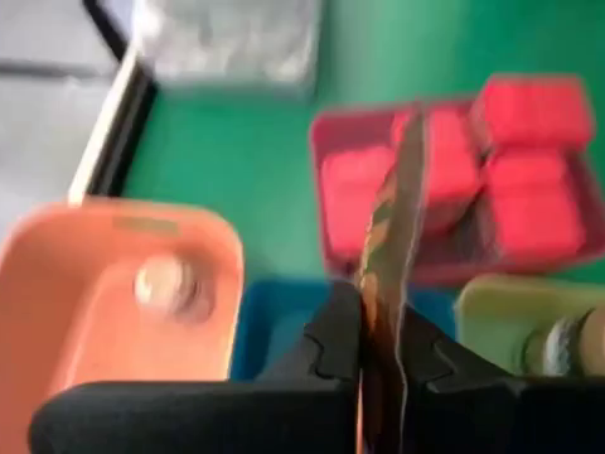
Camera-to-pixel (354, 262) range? 25.1 cm
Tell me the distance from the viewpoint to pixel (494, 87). 24.9 cm
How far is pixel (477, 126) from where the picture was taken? 25.7 cm
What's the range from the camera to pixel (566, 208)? 23.0 cm
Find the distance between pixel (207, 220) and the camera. 25.5 cm
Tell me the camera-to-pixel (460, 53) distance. 40.2 cm
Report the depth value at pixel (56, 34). 156.5 cm
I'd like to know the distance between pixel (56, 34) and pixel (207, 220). 172.8 cm
